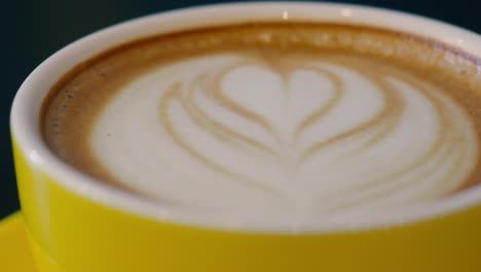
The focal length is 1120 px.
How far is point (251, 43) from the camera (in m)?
0.248
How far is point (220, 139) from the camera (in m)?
0.199
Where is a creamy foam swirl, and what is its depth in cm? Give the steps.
Position in the image: (285, 140)
Edge pixels: (94, 134), (476, 146)
Span in pixels = √((476 − 94)² + (146 − 134)²) = 382 px
Actual span ≈ 6.8 cm
Depth = focal length × actual span ÷ span in pixels = 1120 × 6.8 ÷ 382 = 19.9 cm
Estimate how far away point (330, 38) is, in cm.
24.9
